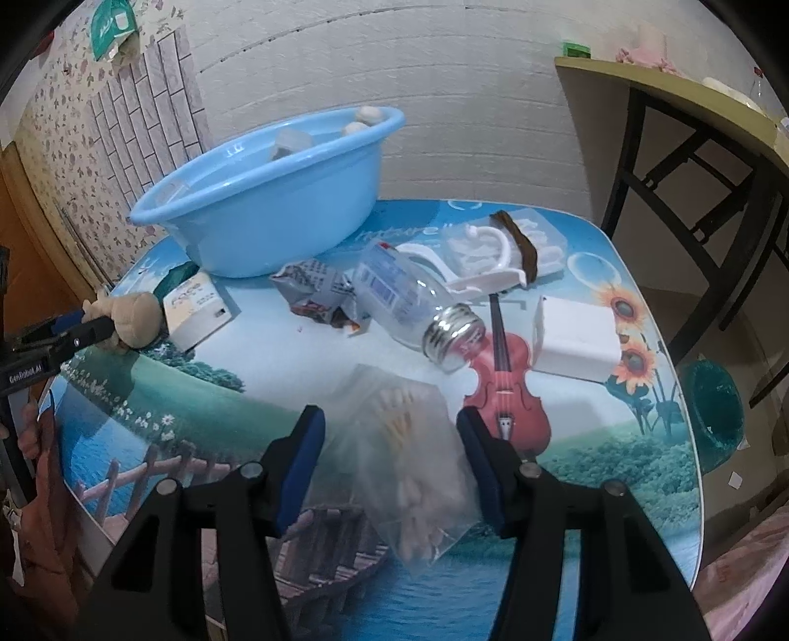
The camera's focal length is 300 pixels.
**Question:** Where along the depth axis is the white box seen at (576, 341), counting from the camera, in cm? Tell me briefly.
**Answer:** 12.6 cm or so.

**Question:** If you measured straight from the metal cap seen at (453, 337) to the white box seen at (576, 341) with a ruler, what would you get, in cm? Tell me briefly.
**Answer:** Roughly 6.2 cm in a straight line.

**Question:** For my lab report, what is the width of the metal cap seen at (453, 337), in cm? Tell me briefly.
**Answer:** roughly 3.0 cm

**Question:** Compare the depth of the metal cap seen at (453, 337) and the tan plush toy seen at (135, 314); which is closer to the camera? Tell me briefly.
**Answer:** The metal cap is nearer.

